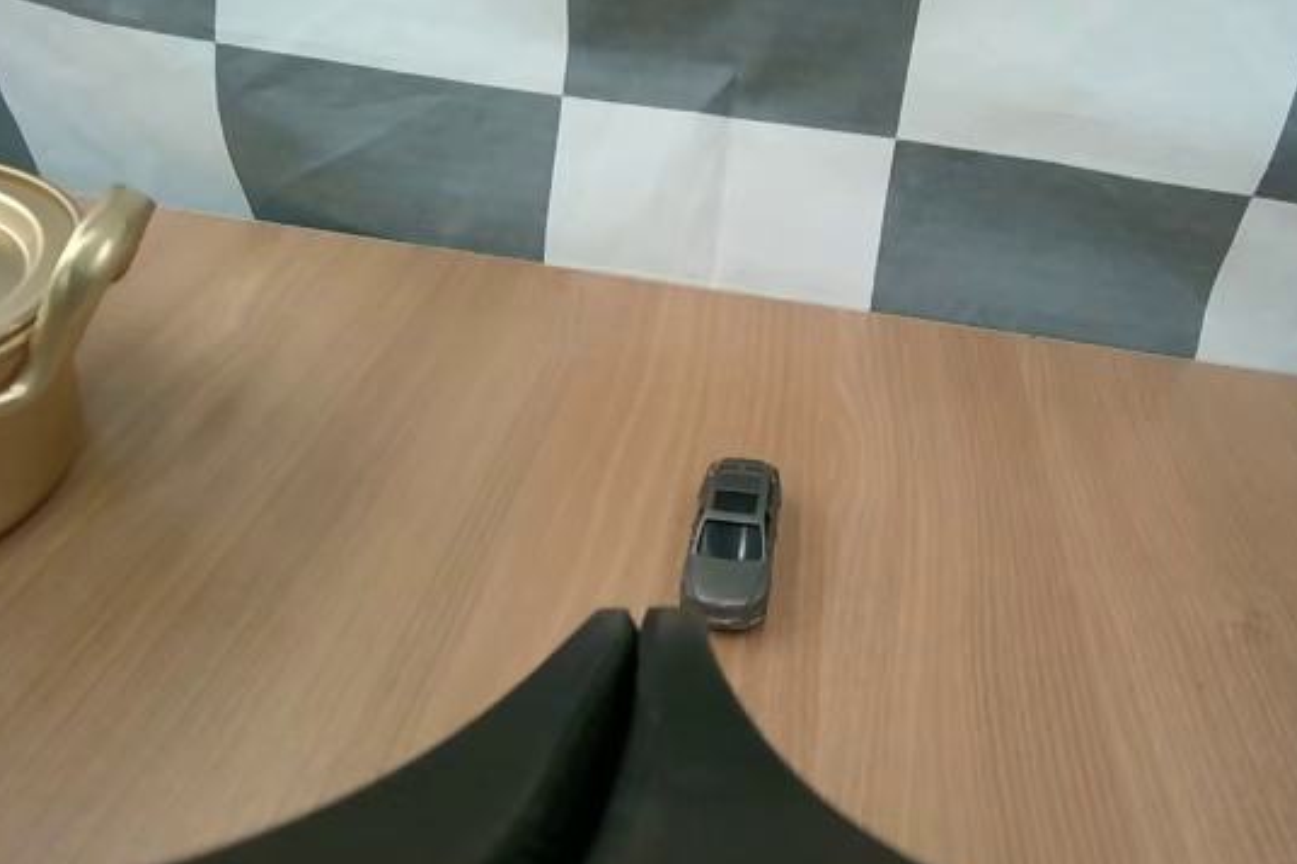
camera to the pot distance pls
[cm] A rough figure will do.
26 cm.

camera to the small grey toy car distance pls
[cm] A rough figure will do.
28 cm.

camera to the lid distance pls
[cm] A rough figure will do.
30 cm.

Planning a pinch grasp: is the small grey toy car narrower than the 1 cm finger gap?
No.

